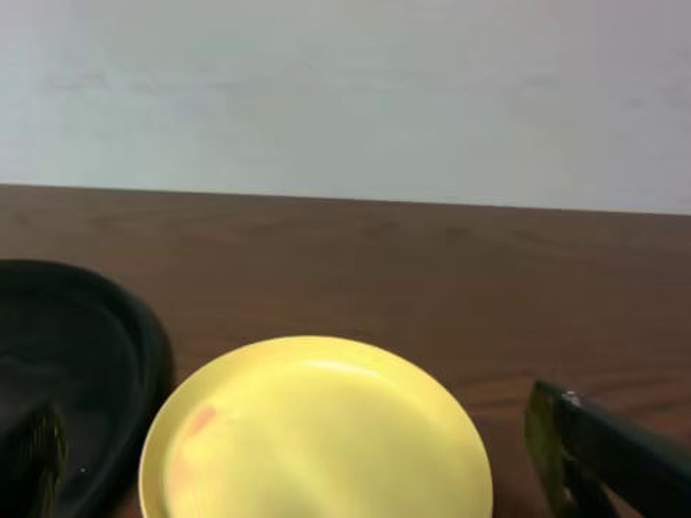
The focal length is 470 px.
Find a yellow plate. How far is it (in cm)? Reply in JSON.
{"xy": [308, 430], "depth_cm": 29.0}
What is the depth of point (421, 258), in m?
0.486
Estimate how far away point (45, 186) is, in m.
0.675
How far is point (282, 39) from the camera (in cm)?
53.8
